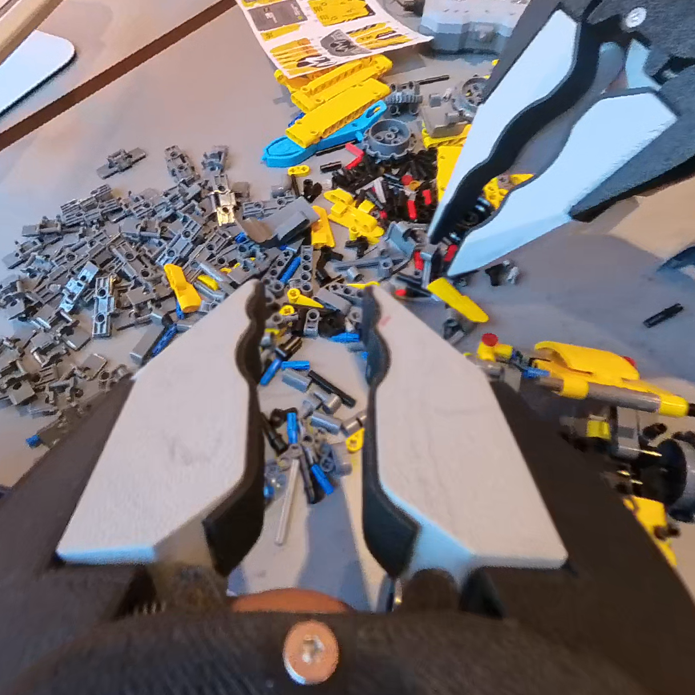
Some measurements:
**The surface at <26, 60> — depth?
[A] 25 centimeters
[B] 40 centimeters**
B

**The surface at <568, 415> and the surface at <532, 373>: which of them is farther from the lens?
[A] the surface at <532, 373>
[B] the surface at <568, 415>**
B

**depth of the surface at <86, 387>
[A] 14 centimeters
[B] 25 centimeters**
B

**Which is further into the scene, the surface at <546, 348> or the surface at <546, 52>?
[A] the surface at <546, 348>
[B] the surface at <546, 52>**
A

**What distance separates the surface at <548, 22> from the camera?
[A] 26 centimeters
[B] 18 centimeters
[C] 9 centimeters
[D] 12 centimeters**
B

